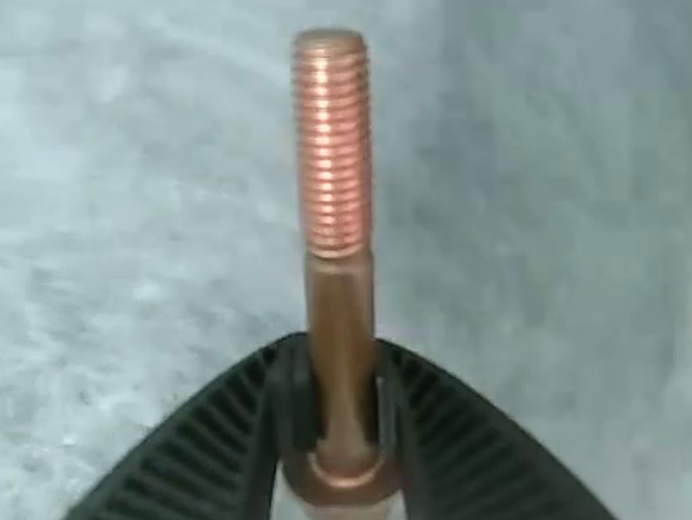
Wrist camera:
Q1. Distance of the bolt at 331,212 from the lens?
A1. Around 102mm.

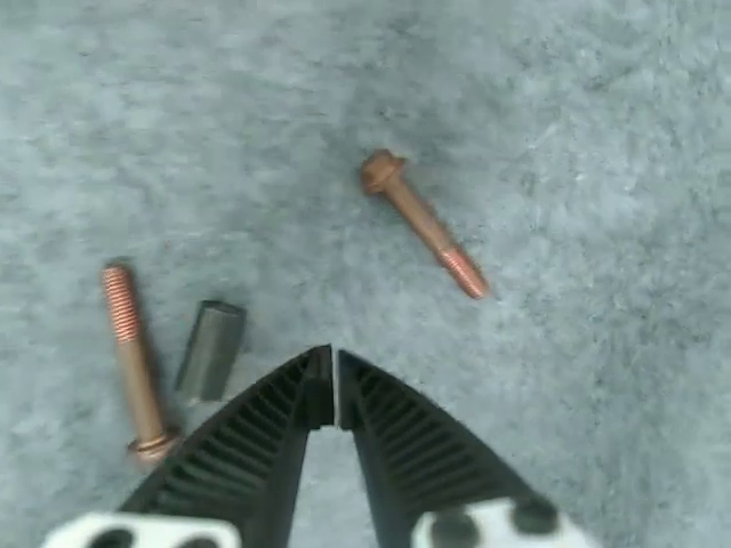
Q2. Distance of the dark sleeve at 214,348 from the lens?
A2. Around 186mm.

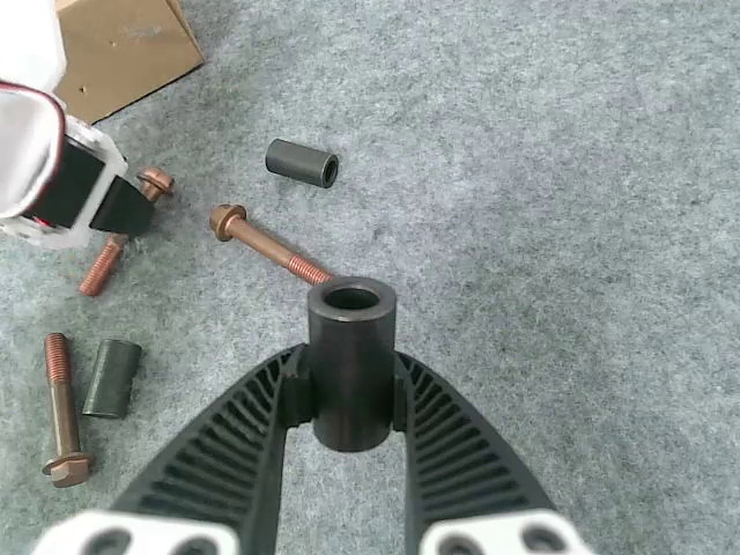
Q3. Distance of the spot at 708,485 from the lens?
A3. Around 200mm.

